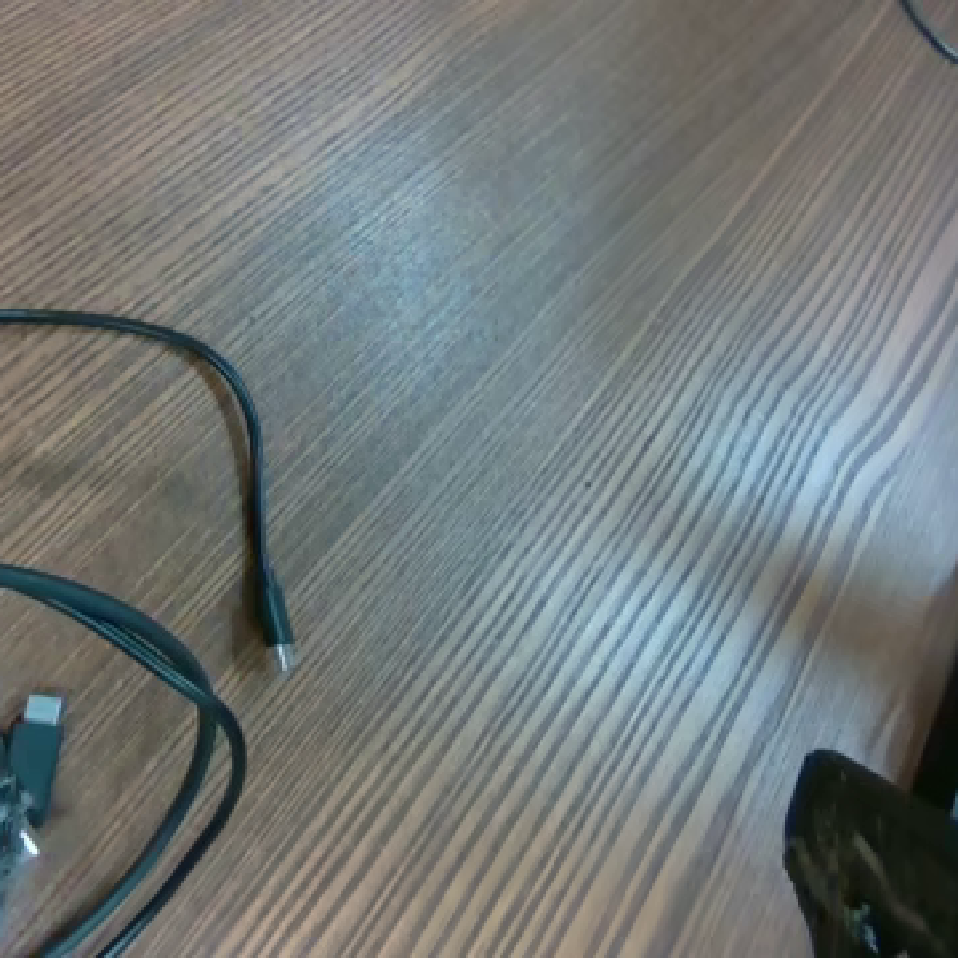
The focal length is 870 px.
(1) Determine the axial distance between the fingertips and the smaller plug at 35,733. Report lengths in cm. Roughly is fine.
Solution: 8 centimetres
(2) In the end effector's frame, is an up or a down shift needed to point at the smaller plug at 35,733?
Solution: down
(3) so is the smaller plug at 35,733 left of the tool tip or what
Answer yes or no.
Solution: yes
